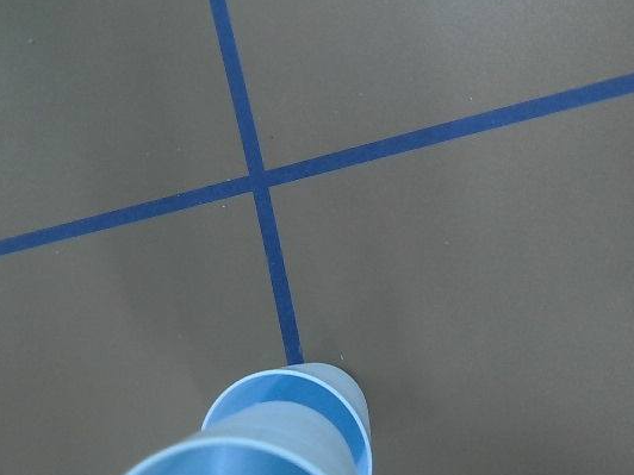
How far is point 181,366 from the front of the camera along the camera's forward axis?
0.334 metres

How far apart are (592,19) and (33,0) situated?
1.138 feet

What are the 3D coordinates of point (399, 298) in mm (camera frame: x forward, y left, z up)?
(310, -47, -34)

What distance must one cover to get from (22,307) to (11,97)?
5.54 inches

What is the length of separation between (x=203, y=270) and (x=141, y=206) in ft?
0.190

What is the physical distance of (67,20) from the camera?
1.200 ft

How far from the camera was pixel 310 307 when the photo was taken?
1.051 ft

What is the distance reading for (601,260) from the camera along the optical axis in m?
0.291

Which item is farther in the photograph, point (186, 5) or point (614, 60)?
point (186, 5)

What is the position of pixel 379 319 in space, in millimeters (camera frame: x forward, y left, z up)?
(312, -36, -47)

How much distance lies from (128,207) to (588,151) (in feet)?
0.885

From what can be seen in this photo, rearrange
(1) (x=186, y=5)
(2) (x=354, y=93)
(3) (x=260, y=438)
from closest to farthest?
1. (3) (x=260, y=438)
2. (2) (x=354, y=93)
3. (1) (x=186, y=5)

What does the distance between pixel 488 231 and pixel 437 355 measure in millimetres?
74

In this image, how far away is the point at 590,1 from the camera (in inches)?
11.83

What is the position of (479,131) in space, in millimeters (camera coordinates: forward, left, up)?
(308, -90, 59)

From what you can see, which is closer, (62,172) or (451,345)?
(451,345)

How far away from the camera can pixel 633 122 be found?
0.292 metres

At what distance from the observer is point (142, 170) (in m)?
0.347

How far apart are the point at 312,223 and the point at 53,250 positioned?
6.78 inches

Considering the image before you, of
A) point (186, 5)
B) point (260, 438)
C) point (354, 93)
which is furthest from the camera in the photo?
point (186, 5)

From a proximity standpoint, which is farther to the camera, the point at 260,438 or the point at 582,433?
the point at 582,433

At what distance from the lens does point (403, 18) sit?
1.051 feet

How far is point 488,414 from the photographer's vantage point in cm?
29.7
